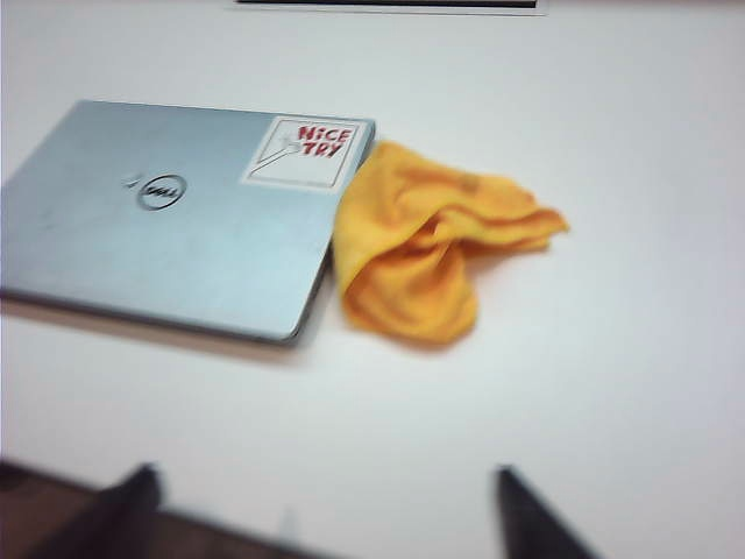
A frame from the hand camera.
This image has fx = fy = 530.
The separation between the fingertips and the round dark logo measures 0.416 m.
